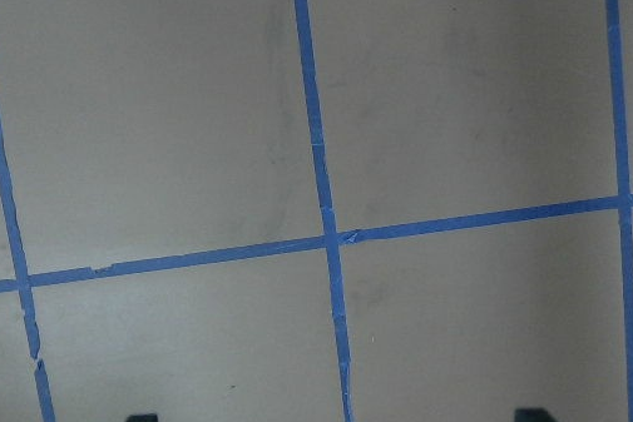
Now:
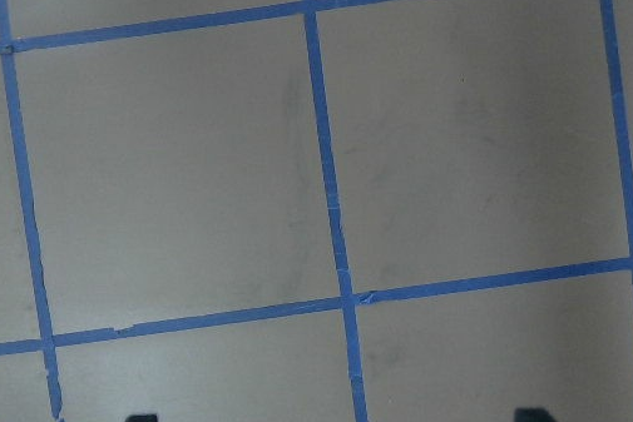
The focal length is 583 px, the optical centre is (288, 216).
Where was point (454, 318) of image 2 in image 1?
[439, 258]
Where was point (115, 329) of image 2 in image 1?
[93, 269]
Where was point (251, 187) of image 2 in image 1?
[232, 122]
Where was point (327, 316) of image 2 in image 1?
[310, 255]
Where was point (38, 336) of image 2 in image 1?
[13, 276]
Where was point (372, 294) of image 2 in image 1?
[357, 233]
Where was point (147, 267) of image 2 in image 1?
[124, 205]
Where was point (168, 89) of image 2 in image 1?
[143, 16]
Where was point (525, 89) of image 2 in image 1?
[519, 20]
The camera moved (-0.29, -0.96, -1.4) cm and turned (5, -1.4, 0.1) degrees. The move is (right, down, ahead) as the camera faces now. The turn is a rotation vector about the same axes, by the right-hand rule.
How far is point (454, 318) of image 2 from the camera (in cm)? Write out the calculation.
Same point in image 1: (439, 258)
Lens distortion: small
Corrected for the turn = (439, 258) rotated by (-5, 1.4, -0.1) degrees = (456, 310)
Parallax in y = 310 - 318 = -8 px, too small to triangulate
Depth by eye ~ 47.2 cm
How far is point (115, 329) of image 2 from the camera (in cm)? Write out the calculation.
Same point in image 1: (93, 269)
Lens distortion: small
Corrected for the turn = (93, 269) rotated by (-5, 1.4, -0.1) degrees = (107, 321)
Parallax in x = 107 - 115 = -8 px, too small to triangulate
Depth by eye ~ 47.0 cm
